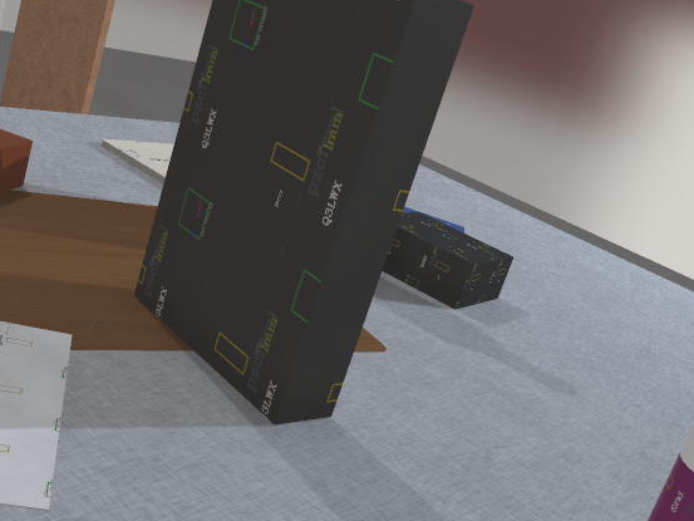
In this photo, of the box at pixel (446, 263) and the surface at (618, 419), the more distant one is the box at pixel (446, 263).
Weighing the surface at (106, 146) against the surface at (477, 220) for camera distance, the nearer is the surface at (106, 146).
The depth of the surface at (9, 209) is 34.3 in.
Measured from the camera, the closer of the surface at (19, 517) and the surface at (224, 268) is the surface at (19, 517).
The surface at (336, 34) sits 23.8 in from the camera.
